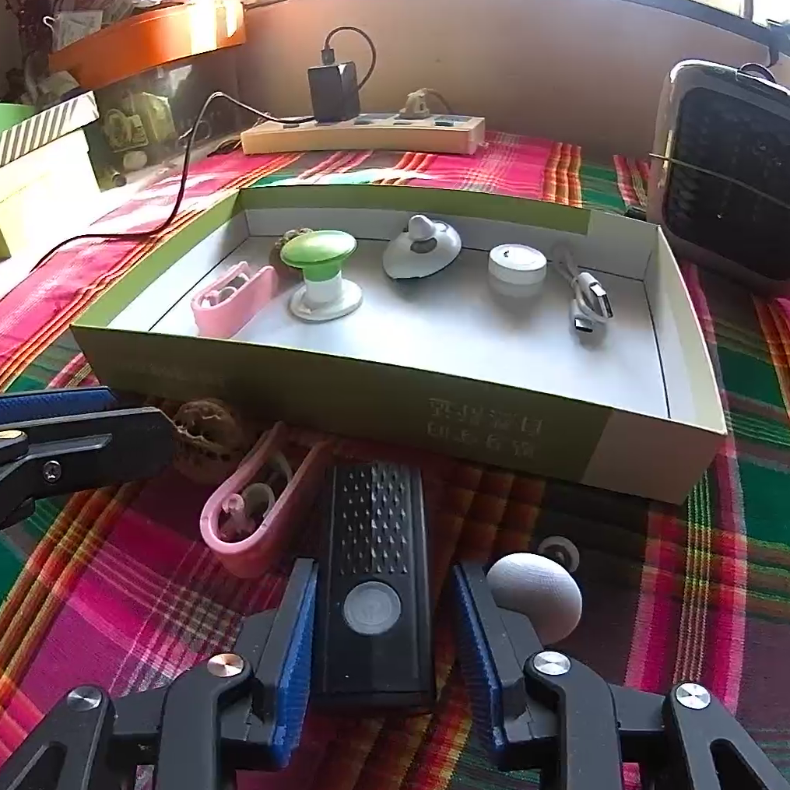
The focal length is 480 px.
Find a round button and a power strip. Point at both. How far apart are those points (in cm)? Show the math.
Round button: at (371, 608), depth ~ 9.8 cm
Power strip: at (363, 135), depth ~ 39.0 cm
Difference in the image plane ~ 33.9 cm
Depth difference = 39.0 - 9.8 = 29.2 cm
Total distance = sqrt(difference in the image plane**2 + depth difference**2) = sqrt(33.9**2 + 29.2**2) = 44.7 cm
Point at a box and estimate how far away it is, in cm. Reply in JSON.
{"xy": [657, 430], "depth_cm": 11.5}
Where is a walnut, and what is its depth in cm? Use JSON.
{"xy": [215, 430], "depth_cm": 14.0}
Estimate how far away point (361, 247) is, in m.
0.248
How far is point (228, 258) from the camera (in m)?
0.256
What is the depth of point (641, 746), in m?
0.061
